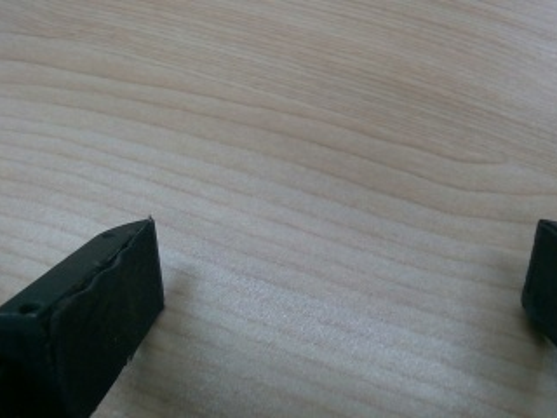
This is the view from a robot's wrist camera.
Question: From this vantage point, how far off is the spot at pixel (49, 35)?
Answer: 14.9 cm

Question: If you stretched a string from the spot at pixel (333, 49) straight to the spot at pixel (251, 208), how long would it be?
Answer: 7.0 cm

Question: I want to know how far the spot at pixel (138, 53) is from the camera.
Answer: 14.2 cm

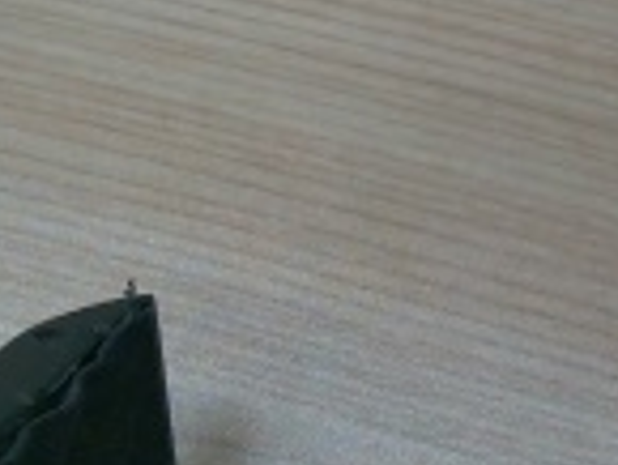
Question: From this vantage point, how far off is the spot at pixel (210, 2)?
Answer: 13.8 cm

Question: If you stretched a string from the spot at pixel (257, 326) straight to the spot at pixel (462, 275), how long would it be?
Answer: 2.5 cm

Question: I want to know how far the spot at pixel (181, 215) is from the camera.
Answer: 12.1 cm

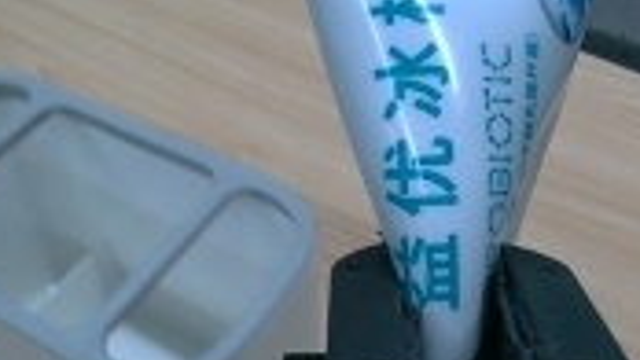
Question: From this vantage point, how far off is the spot at pixel (410, 350)?
Answer: 8.0 cm

Question: If you stretched a string from the spot at pixel (64, 104) straight to the spot at pixel (410, 350), how long would it be?
Answer: 21.8 cm

Question: I want to know how far the spot at pixel (270, 53) is from the camera.
Answer: 47.2 cm

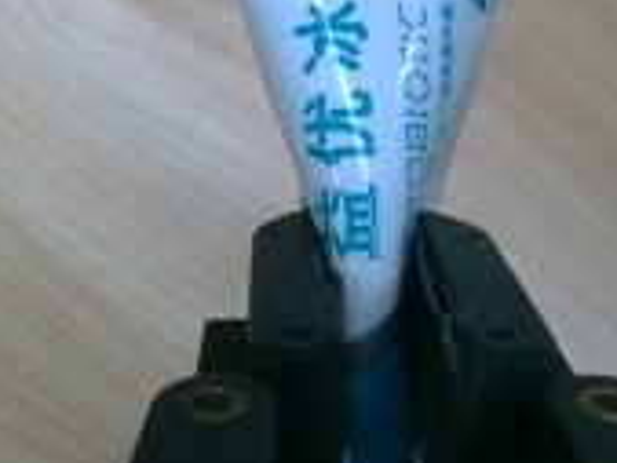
Question: From this vantage point, how far off is the spot at pixel (480, 275)?
Answer: 8.9 cm

Question: If you stretched a string from the spot at pixel (480, 275) straight to the spot at pixel (575, 85), how long would it be?
Answer: 14.4 cm

Question: I want to know how far the spot at pixel (151, 329) is from the camera.
Answer: 20.1 cm

